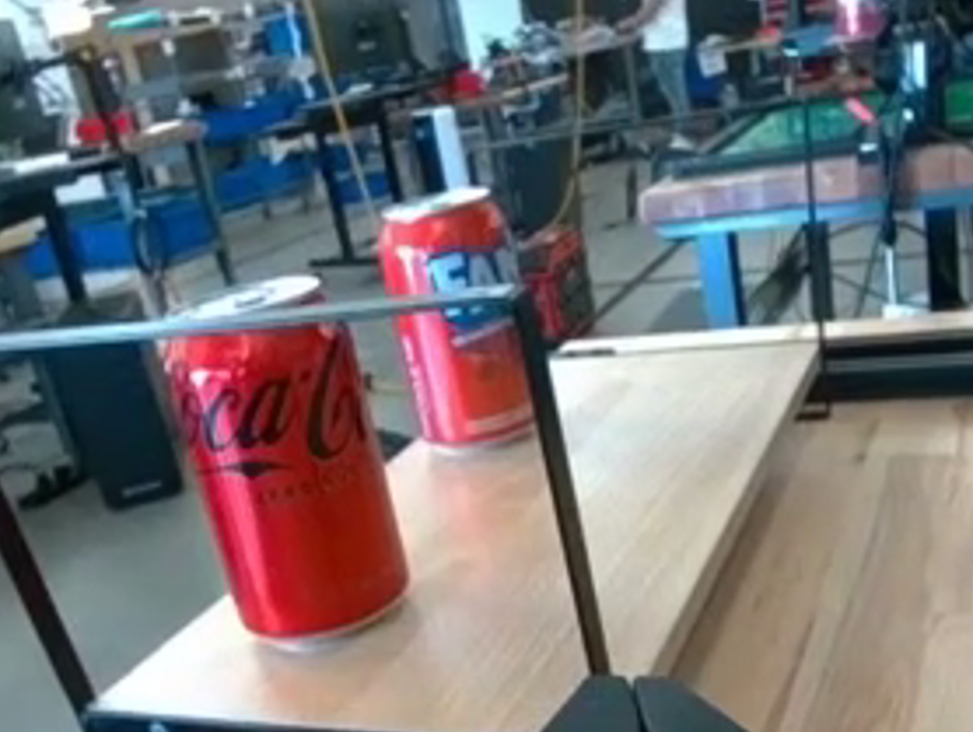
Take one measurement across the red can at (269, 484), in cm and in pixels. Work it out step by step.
Physical size ≈ 6.2 cm
Endpoints: (204, 500), (378, 460)
Size in pixels = sqrt((378 - 204)^2 + (500 - 460)^2) = 179 px
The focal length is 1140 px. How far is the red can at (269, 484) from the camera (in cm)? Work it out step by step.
Depth = focal length * physical size / size in pixels = 1140 * 6.2 / 179 = 39.5 cm
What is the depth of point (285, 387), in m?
0.37
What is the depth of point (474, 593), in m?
0.43
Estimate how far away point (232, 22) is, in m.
4.54
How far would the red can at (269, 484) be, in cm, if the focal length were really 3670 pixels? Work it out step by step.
Depth = focal length * physical size / size in pixels = 3670 * 6.2 / 179 = 127.1 cm
